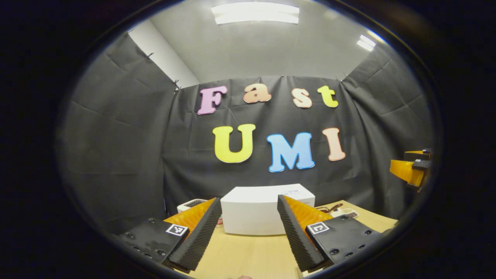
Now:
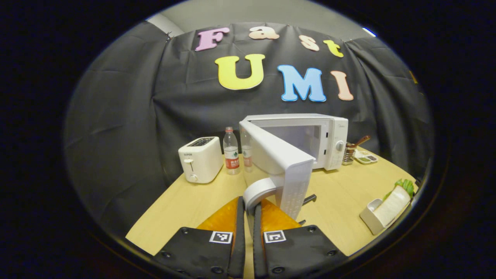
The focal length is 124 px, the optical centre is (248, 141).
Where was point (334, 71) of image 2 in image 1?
[326, 128]
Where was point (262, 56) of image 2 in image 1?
[253, 127]
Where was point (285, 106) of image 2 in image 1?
[271, 177]
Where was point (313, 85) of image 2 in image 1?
[301, 152]
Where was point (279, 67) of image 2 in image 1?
[268, 138]
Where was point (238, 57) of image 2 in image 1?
[231, 128]
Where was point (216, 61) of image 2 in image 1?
[213, 131]
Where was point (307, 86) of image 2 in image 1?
[294, 155]
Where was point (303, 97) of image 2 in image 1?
[291, 167]
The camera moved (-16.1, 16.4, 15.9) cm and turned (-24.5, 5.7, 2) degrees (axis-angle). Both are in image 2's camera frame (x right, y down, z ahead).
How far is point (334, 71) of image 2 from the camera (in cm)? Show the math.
Same point in image 1: (326, 128)
Lens distortion: too large to triangulate
Estimated depth ≈ 71.0 cm
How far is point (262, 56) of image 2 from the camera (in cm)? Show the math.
Same point in image 1: (253, 127)
Lens distortion: too large to triangulate
Estimated depth ≈ 69.5 cm
